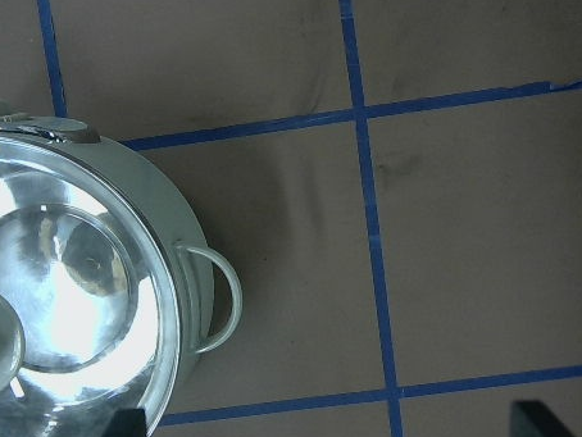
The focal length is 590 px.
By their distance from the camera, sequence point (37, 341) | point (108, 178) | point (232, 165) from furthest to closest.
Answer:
point (232, 165), point (37, 341), point (108, 178)

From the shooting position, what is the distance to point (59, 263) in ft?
1.460

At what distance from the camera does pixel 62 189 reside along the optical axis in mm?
414

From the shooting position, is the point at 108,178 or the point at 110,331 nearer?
the point at 108,178

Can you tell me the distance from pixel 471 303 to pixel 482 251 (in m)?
0.044

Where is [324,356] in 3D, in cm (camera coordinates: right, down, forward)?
(2.9, 11.7, 50.7)

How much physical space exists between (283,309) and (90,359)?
0.157m

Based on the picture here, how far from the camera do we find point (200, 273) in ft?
1.354

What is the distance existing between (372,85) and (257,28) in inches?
4.07

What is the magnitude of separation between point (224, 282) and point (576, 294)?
29.1 cm

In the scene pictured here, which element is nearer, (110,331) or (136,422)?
(136,422)

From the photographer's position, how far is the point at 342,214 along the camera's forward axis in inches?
19.29

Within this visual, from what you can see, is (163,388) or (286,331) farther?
(286,331)

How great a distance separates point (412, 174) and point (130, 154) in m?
0.223

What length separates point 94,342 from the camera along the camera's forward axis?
44.7cm

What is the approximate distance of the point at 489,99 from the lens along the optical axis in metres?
0.474

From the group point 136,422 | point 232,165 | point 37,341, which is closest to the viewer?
point 136,422

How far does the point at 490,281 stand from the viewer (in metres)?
0.495

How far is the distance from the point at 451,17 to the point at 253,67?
163 millimetres

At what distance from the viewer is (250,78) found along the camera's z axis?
476 millimetres

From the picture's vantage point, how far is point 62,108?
483 mm

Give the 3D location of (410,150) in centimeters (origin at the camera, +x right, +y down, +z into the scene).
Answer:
(9.7, -5.5, 48.1)

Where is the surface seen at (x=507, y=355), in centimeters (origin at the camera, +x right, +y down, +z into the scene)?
(18.1, 11.5, 50.4)
